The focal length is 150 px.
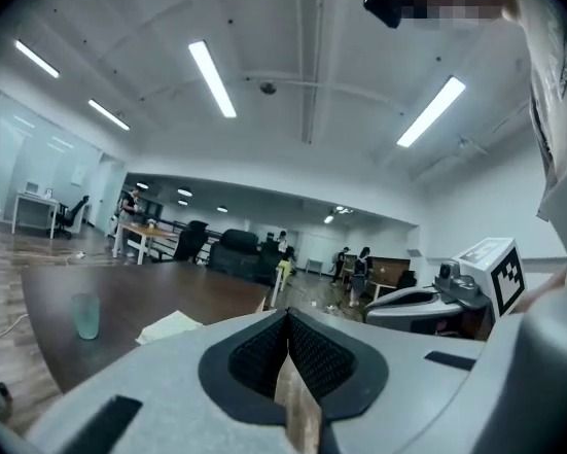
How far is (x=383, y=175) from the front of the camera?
9.645 ft

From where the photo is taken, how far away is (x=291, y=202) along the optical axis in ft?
15.52

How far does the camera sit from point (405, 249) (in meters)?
3.21

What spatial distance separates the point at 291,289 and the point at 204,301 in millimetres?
3540

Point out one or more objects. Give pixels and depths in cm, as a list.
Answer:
- pack (172, 326): 34.4 cm

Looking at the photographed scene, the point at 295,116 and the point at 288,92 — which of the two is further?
the point at 295,116

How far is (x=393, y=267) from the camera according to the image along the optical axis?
11.388ft

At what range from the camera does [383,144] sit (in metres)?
2.63

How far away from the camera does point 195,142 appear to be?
327.7 cm

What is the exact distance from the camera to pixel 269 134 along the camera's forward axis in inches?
123.28

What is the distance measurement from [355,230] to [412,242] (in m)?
1.95

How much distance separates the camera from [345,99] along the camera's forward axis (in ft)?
6.53

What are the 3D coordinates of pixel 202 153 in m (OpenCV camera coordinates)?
(-1.908, -1.736, 3.240)

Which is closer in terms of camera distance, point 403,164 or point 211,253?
point 211,253

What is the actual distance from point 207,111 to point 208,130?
19.00 inches

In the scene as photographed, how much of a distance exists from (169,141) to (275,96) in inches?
123.62

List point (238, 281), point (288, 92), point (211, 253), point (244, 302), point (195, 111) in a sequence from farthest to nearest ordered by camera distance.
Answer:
point (195, 111)
point (288, 92)
point (211, 253)
point (238, 281)
point (244, 302)

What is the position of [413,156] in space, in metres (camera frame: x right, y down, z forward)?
(2.649, -1.452, 2.500)
